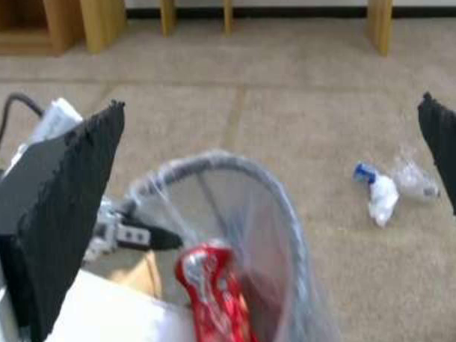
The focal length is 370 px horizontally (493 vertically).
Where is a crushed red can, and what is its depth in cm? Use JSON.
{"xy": [205, 268], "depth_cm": 29.5}
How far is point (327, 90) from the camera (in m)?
1.352
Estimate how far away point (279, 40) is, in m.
1.776
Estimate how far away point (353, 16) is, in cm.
201.1
